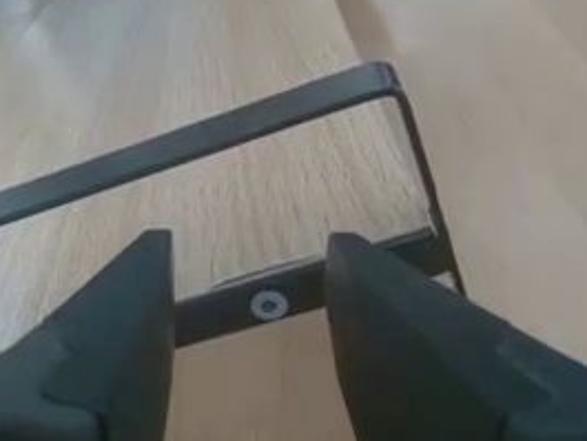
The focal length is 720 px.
Of point 284,49 and point 83,222, which sits deeper in the scene?
=> Point 284,49 is the more distant one.
What is the Euclidean distance between point 483,189 and point 284,49?
=> Best guess: 182 millimeters.
Let me know the depth of point 89,258.
=> Looks like 169 millimeters.
Distance of point 83,222 relative to point 89,258?
=> Roughly 15 millimeters.
How far does the camera sit from point 111,65?
=> Looks like 260 millimeters.
Which is closer to where the photo was taken from, point 111,107 or point 483,189?
=> Point 111,107 is nearer.
I need the actual distance from point 111,107 to point 111,65, not the on-screen one.
=> Just about 36 millimeters.
From the camera, how far is point 184,242?
=> Depth: 162 millimeters.
